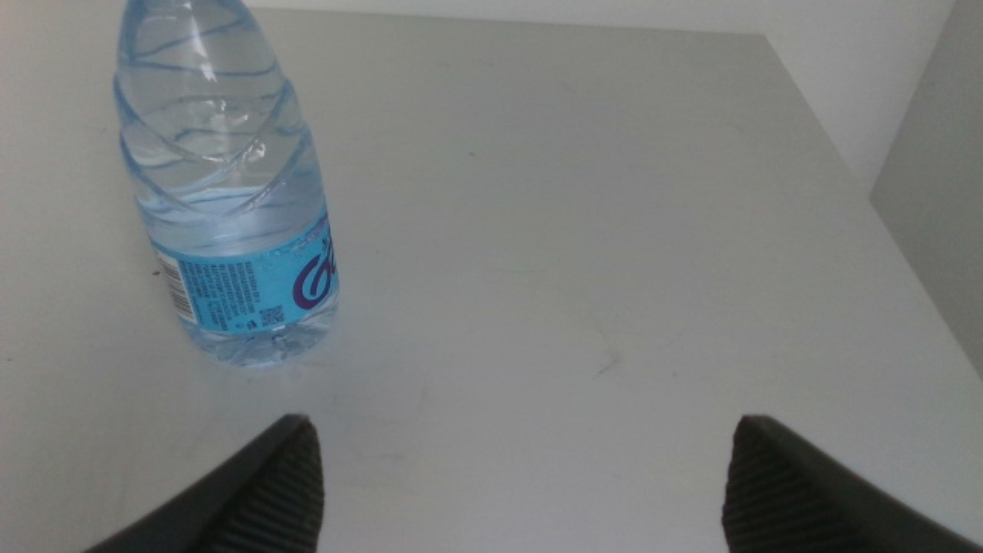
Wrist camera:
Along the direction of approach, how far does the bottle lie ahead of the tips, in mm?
121 millimetres
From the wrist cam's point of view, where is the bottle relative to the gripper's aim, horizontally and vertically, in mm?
93 millimetres to the left and 30 millimetres up
